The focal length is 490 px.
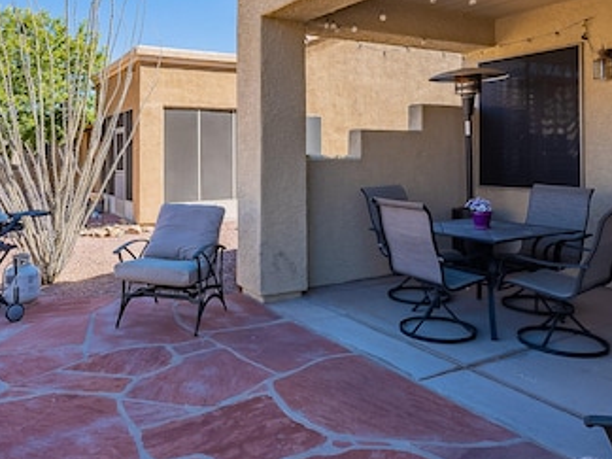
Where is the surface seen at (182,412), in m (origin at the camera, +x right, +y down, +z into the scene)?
(-0.75, 1.07, 3.00)

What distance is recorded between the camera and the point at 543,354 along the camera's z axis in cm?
409

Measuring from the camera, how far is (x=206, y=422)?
115 inches

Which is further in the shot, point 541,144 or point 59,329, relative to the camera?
point 541,144

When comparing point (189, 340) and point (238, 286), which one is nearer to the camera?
point (189, 340)

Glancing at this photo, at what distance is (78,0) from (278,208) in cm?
331

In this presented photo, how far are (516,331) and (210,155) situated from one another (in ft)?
24.8

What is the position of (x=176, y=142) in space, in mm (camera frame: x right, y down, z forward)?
(-2781, -1860, 10064)

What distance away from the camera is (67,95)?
540cm

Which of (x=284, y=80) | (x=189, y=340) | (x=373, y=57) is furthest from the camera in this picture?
(x=373, y=57)

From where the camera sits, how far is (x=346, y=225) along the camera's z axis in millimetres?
5794

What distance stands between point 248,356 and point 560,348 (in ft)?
7.73

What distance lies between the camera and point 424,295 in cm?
552

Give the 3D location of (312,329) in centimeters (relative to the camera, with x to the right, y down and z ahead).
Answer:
(2, 83, 445)

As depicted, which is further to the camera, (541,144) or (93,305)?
(541,144)

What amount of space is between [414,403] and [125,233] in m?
7.35

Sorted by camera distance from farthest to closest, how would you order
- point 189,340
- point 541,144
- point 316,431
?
point 541,144, point 189,340, point 316,431

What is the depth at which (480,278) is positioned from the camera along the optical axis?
4.36 m

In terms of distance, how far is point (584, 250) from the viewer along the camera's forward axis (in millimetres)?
4851

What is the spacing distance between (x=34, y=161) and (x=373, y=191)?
13.1ft

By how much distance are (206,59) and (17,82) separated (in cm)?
436

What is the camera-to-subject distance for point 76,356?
368cm

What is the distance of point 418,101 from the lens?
10255mm
